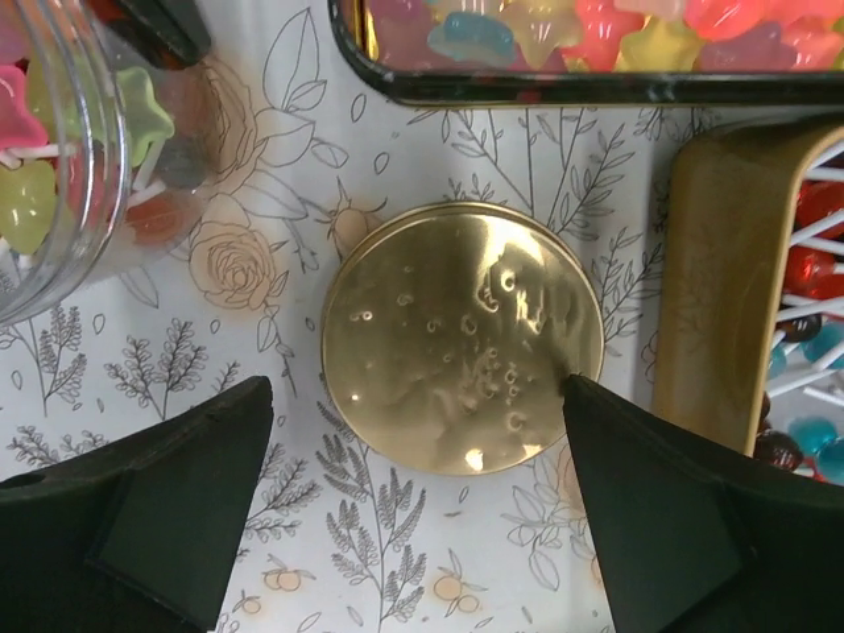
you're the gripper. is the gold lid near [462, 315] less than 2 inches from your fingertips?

yes

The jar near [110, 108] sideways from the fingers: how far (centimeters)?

left: 5.5

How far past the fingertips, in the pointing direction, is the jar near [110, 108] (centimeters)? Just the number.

0.8

